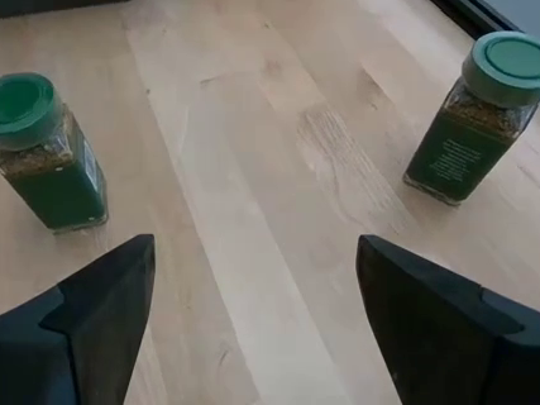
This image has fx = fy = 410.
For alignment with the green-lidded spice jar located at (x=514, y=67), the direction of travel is right.
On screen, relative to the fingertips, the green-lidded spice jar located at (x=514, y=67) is higher.
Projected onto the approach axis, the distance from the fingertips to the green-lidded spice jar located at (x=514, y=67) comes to 4.5 inches.
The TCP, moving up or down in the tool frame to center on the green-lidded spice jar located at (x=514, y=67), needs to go 1.5 inches up.
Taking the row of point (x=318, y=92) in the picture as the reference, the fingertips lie below it.
